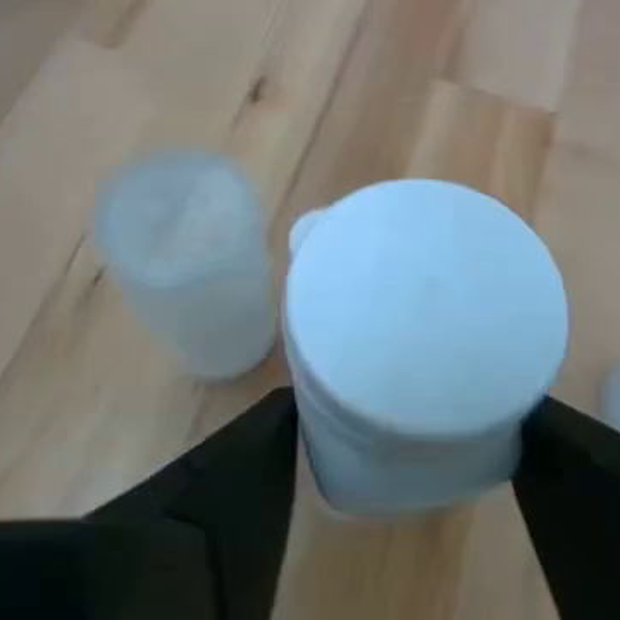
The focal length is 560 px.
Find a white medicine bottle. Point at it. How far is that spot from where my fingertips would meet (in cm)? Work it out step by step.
Where the fingertips would meet: at (400, 413), depth ≈ 11.0 cm
White medicine bottle: at (426, 336), depth ≈ 7.9 cm
Ahead = object depth − fingertip depth = 7.9 − 11.0 = -3.1 cm
Right of the fingertips ≈ 0.1 cm
Down from the fingertips ≈ -1.6 cm
Distance = √(ahead² + right² + down²) = √((-3.1)² + 0.1² + (-1.6)²) = 3.5 cm
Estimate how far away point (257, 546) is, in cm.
7.6
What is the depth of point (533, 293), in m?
0.08
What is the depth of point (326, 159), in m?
0.18
